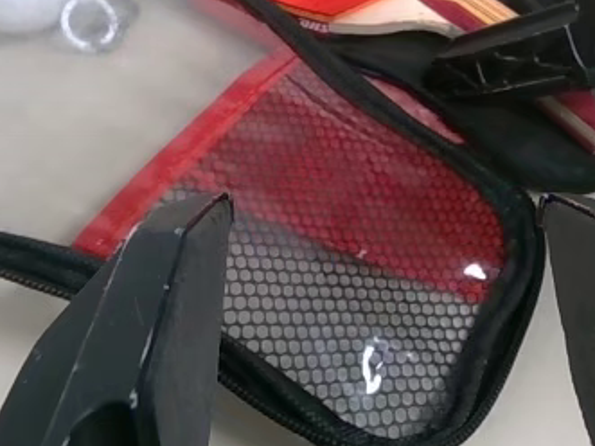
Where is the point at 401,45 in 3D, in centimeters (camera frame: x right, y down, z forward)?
(4.3, -7.2, 28.5)

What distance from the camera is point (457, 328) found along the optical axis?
0.209 meters

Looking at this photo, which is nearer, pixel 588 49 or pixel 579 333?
pixel 579 333

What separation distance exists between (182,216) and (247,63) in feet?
0.641

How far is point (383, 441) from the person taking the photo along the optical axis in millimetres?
183

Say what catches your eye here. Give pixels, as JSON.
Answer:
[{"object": "metal ring", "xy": [90, 18]}]

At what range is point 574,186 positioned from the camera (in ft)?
0.812

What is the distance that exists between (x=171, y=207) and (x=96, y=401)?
3.2 cm

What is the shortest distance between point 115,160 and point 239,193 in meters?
0.045

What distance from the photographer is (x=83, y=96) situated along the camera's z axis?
258 millimetres

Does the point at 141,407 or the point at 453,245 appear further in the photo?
the point at 453,245

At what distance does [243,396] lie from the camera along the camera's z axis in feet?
0.603

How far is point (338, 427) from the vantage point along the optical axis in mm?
184

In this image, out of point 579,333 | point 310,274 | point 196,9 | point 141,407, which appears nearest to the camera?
point 141,407

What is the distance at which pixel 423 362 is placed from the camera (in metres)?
0.201

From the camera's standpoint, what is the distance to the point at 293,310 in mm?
208

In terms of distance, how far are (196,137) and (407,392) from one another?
0.346ft

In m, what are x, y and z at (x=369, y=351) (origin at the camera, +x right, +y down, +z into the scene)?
(0.020, 0.035, 0.201)
